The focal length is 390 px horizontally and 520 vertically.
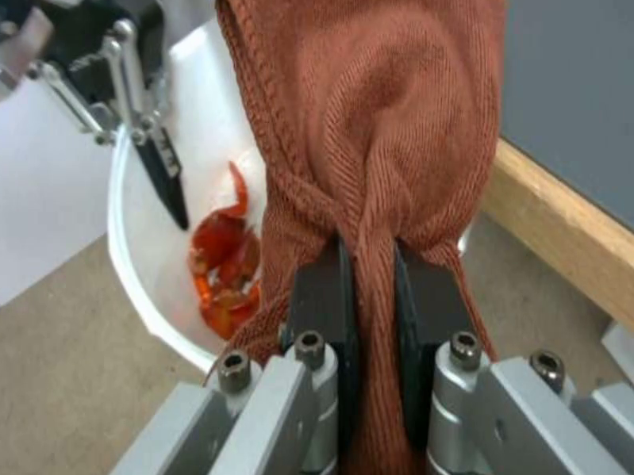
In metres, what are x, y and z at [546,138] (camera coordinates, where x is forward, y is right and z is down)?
(0.152, 0.093, -0.030)

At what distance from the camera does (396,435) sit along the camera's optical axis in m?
0.096

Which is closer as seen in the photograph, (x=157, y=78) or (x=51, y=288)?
(x=157, y=78)

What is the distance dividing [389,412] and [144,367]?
0.863 m

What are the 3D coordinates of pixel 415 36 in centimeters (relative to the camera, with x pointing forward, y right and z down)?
(14.3, 3.7, -5.6)

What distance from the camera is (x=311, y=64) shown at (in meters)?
0.146

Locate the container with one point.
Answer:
(138,277)

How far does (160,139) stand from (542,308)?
3.126ft

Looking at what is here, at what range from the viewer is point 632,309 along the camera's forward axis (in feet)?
0.432

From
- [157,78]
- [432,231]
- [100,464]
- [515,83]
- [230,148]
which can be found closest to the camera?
[432,231]

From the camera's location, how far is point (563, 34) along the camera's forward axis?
0.185 m

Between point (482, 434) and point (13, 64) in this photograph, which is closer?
point (482, 434)

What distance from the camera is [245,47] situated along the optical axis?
0.136 metres

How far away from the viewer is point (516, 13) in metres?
0.194

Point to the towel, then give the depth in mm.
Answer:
[381, 117], 135 mm

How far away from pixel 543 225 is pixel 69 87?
0.850 ft

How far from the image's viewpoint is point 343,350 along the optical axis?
0.285ft

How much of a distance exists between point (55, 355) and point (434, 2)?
999 millimetres

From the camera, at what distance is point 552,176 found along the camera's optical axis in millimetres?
146
